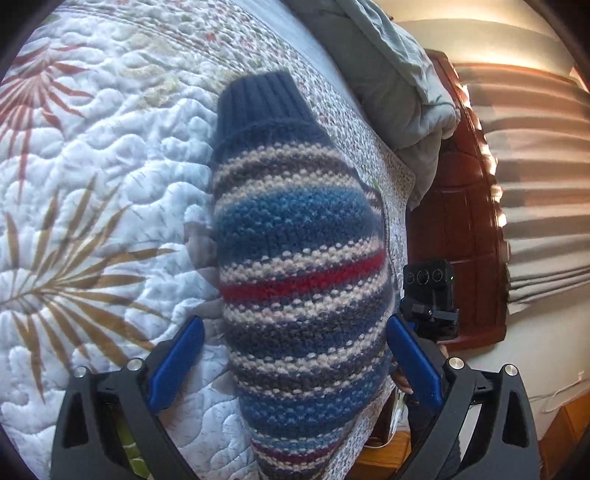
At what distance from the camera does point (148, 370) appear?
6 centimetres.
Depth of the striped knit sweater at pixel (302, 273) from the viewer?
9 centimetres.
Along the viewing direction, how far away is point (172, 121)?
10 centimetres.
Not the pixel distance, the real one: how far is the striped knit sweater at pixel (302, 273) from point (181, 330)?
6 centimetres.
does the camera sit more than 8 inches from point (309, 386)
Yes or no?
No.
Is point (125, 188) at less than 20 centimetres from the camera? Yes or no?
Yes.
